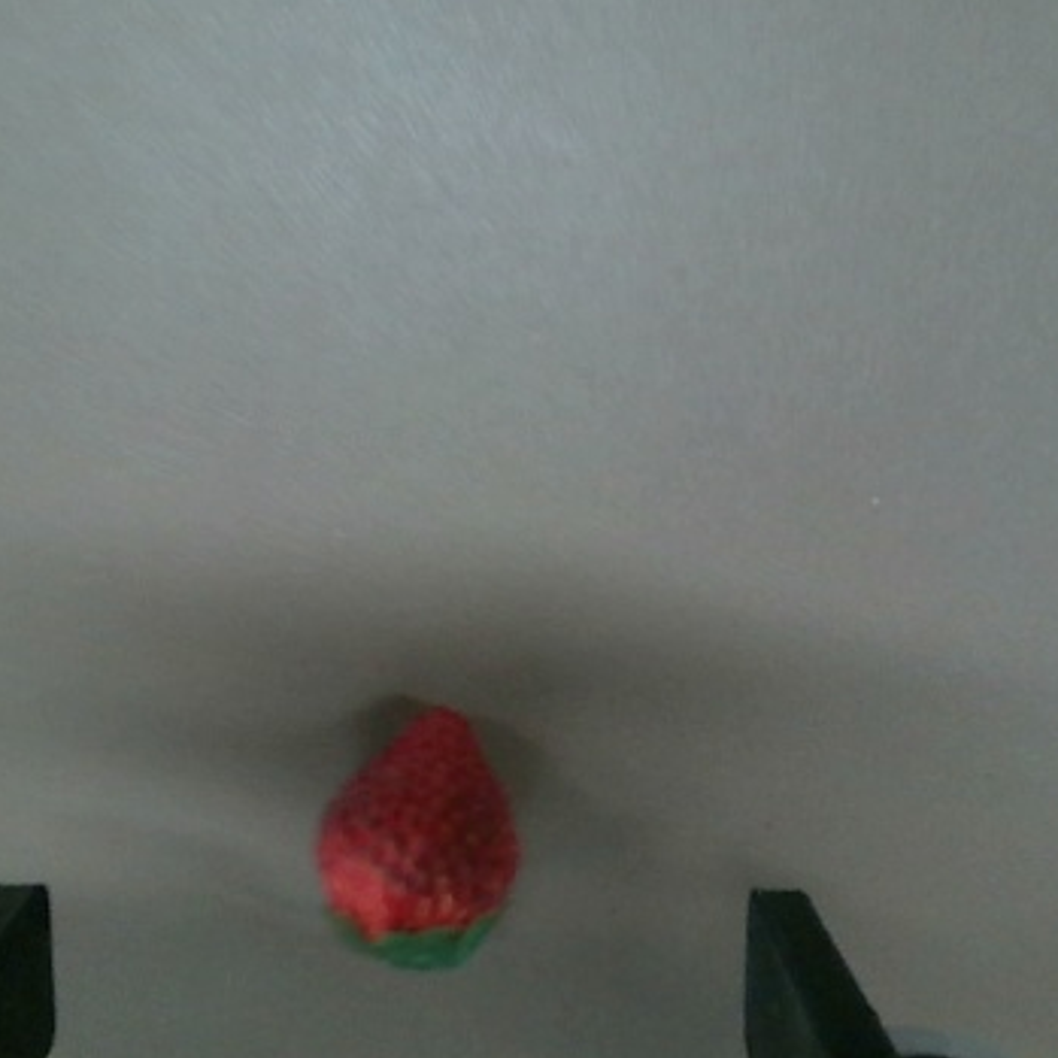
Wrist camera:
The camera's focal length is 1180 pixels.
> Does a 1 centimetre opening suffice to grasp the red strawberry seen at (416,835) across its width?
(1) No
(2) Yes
(1)
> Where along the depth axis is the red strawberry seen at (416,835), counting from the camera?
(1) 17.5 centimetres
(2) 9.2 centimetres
(1)
